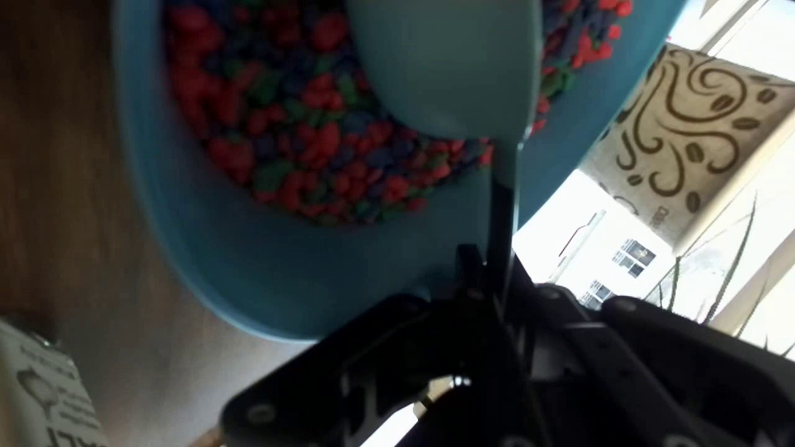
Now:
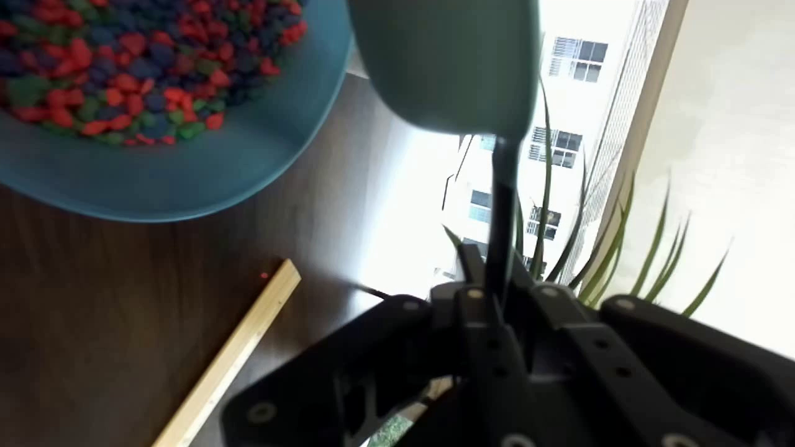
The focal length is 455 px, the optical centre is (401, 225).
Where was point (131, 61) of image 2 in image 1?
[370, 150]
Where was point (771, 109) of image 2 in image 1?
out of view
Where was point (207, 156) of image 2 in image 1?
[398, 243]
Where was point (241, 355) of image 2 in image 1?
hidden
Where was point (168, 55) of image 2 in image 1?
[405, 147]
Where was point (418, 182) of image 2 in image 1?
[551, 236]
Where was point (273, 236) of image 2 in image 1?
hidden
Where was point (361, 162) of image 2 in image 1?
hidden
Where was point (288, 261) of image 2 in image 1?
hidden
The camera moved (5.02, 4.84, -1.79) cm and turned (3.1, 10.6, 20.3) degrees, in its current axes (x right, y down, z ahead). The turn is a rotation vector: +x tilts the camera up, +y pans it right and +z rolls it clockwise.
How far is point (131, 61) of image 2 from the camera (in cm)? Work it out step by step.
Match in image 1: (370, 150)
Lens distortion: small
Without the rotation = (370, 150) rotated by (-3.1, -10.6, -20.3) degrees = (265, 203)
Shift in y = 203 - 61 = 142 px
Pixels from centre = 203 - 225 = -22 px
Depth = (focal length · move down - pixels from centre · move ahead) / shift = (455 · 4.84 - (-22) · (-1.79)) / 142 = (2202.2 - 39.38) / 142 = 2162.82 / 142 = 15.2 cm
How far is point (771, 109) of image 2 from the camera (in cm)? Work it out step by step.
Match in image 1: out of view, so can't triangulate
Depth ≈ 95.9 cm
